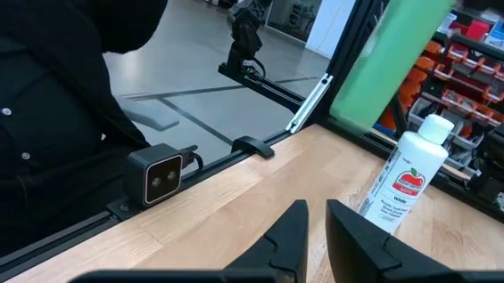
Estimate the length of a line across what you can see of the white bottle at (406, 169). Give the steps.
True span ≈ 4.4 cm
Endpoints: (390, 158), (427, 183)
Span in the image = √((427 - 390)² + (183 - 158)²) = 45 px
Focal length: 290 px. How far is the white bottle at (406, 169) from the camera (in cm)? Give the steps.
Distance = focal length · true span / span in the image = 290 · 4.4 / 45 = 28.4 cm
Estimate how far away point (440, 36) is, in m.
2.00
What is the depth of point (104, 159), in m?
0.62
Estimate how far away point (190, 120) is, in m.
2.24
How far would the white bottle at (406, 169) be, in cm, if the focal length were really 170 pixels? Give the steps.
Distance = focal length · true span / span in the image = 170 · 4.4 / 45 = 16.6 cm
